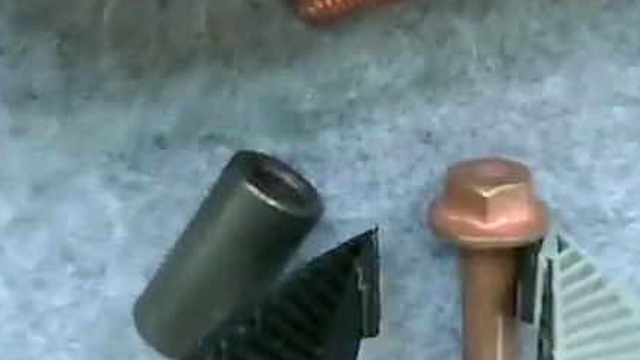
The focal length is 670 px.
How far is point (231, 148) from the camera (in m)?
0.12
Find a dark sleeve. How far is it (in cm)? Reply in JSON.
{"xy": [228, 254], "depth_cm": 10.7}
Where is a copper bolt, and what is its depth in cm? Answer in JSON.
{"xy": [491, 237], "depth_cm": 10.7}
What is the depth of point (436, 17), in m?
0.11
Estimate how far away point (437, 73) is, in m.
0.11
